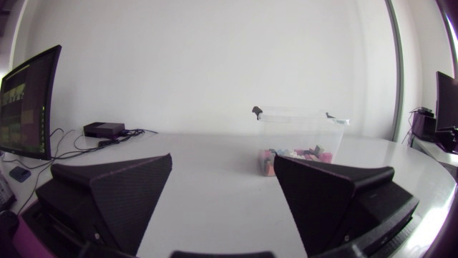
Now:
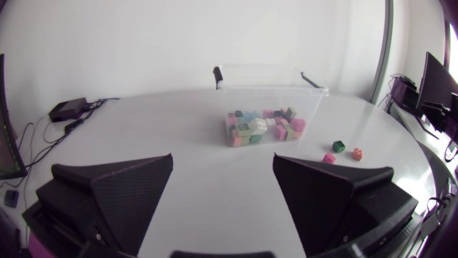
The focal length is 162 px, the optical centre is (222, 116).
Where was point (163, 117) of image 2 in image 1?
[200, 151]
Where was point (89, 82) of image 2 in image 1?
[130, 111]
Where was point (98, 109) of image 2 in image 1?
[135, 137]
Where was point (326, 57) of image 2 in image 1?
[349, 104]
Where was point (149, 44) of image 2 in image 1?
[192, 87]
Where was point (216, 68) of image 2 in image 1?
[255, 107]
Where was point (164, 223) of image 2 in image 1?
[194, 232]
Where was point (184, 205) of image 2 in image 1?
[218, 218]
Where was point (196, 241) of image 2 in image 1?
[227, 250]
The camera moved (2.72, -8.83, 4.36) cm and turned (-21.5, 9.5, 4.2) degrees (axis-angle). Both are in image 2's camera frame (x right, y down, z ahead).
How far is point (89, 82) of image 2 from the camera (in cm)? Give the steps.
Same point in image 1: (130, 111)
Lens distortion: too large to triangulate
Depth ≈ 59.9 cm
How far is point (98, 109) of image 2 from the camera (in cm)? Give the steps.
Same point in image 1: (135, 137)
Lens distortion: too large to triangulate
Depth ≈ 59.8 cm
